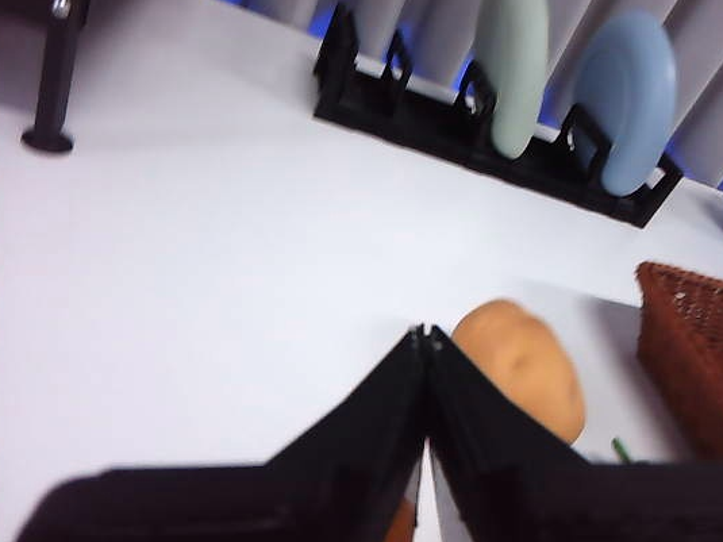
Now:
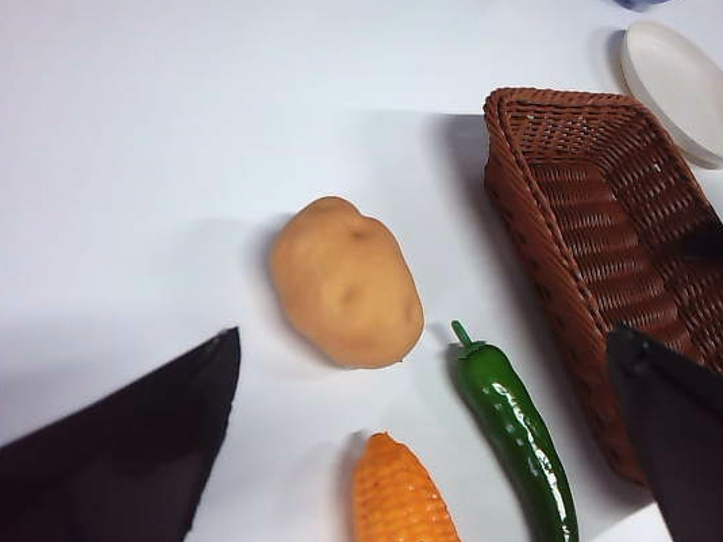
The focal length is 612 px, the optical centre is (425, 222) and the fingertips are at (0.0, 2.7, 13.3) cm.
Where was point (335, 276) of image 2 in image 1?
[508, 345]
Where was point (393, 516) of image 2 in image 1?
out of view
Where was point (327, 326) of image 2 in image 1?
[502, 382]
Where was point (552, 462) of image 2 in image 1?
out of view
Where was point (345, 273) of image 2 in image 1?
[516, 345]
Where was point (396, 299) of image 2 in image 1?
[561, 376]
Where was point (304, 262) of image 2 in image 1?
[481, 334]
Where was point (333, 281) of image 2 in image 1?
[505, 349]
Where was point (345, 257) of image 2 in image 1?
[516, 332]
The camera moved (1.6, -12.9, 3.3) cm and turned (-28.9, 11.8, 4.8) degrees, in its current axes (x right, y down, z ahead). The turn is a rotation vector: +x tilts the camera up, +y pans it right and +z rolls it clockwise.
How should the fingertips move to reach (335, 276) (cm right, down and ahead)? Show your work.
Match in image 1: (508, 345)
Lens distortion: small
With the camera's turn undone = (508, 345) rotated by (28.9, -11.8, -4.8) degrees = (376, 26)
Parallax in y = 26 - 276 = -250 px
Pixels from centre = 26 - 222 = -196 px
Depth = (focal length * move down - pixels from centre * move ahead) / parallax = (612 * (-12.9) - (-196) * 3.3) / (-250) = (-7894.8 - (-646.8)) / (-250) = -7248 / (-250) = 29.0 cm
Right of the camera = (x - centre x) * depth / focal length = (335 - 425) * 29.0 / 612 = -4.3 cm
Down from the camera = (y - centre y) * depth / focal length = (276 - 222) * 29.0 / 612 = 2.6 cm
Offset = (right, down, depth) - fingertips = (-4.3, 2.6, 29.0) - (0.0, 2.7, 13.3) = (-4.3, -0.1, 15.7) cm
If I closed now, would that point be between the fingertips? no
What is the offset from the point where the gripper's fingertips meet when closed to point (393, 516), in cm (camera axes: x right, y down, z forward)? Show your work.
Match in image 1: out of view, so can't triangulate
Estimated depth: about 25.8 cm
Right of the camera = (x - centre x) * depth / focal length = (393 - 425) * 25.8 / 612 = -1.3 cm
Down from the camera = (y - centre y) * depth / focal length = (516 - 222) * 25.8 / 612 = 12.4 cm
Offset = (right, down, depth) - fingertips = (-1.3, 12.4, 25.8) - (0.0, 2.7, 13.3) = (-1.3, 9.7, 12.5) cm
If I closed now, would that point be between the fingertips? no
